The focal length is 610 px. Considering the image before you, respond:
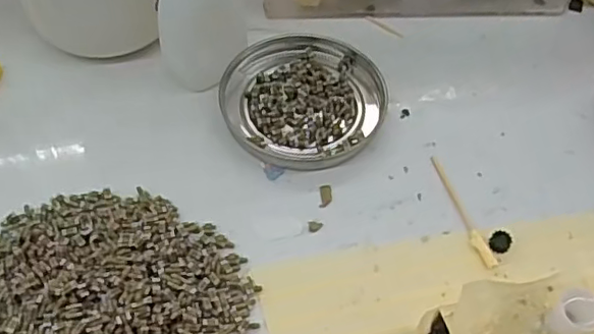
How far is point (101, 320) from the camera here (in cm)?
22.5

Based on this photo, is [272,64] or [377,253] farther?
[272,64]

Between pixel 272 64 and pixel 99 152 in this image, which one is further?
pixel 272 64

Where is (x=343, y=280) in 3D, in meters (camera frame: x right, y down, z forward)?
(0.019, 0.047, 0.250)

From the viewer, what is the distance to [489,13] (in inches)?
13.72

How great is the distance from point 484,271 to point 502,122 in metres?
0.087

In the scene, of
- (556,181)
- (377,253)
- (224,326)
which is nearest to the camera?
(224,326)

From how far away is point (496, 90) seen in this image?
1.044 ft

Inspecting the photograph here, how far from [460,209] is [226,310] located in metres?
0.112

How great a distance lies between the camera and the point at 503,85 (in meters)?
0.320

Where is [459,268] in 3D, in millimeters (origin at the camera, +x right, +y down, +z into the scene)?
(68, 42, 255)

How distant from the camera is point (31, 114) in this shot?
0.293m

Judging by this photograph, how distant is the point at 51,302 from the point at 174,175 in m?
0.074

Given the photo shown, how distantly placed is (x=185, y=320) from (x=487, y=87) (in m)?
0.194

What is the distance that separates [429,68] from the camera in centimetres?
32.1

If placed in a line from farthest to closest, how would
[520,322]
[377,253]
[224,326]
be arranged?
1. [377,253]
2. [224,326]
3. [520,322]

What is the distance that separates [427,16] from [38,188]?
0.223 m

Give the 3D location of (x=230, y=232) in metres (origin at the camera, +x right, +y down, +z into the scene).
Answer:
(-0.028, 0.028, 0.260)

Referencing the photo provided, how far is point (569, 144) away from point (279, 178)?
0.144m

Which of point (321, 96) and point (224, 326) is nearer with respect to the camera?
point (224, 326)

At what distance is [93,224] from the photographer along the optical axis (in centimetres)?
25.6

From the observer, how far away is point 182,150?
0.283 m

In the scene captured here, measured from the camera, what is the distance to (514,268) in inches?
10.03
